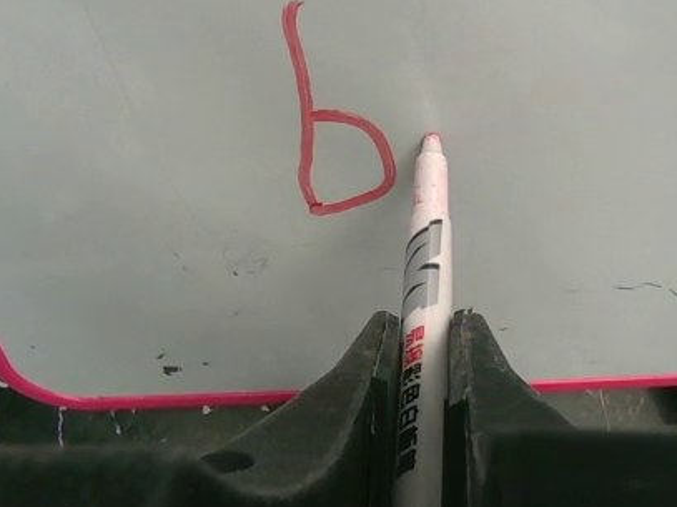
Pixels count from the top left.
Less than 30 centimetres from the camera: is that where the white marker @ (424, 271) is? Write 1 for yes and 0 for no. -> 1
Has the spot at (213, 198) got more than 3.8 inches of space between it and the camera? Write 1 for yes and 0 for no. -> 1
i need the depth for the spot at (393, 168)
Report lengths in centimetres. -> 19.5 centimetres.
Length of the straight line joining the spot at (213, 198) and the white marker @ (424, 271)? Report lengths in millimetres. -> 77 millimetres.
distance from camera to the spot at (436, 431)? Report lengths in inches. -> 4.5 inches.
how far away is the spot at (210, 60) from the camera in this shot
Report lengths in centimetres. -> 17.5 centimetres.
